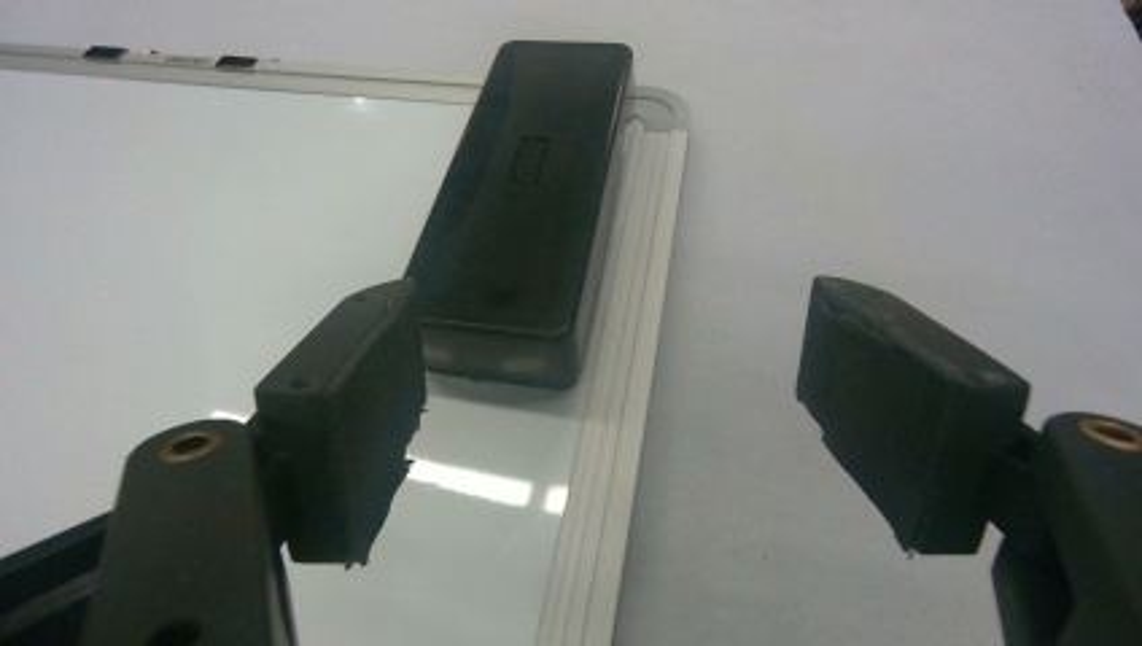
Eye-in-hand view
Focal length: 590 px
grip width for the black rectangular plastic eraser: 5.0 centimeters
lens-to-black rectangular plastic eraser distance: 17.3 centimeters
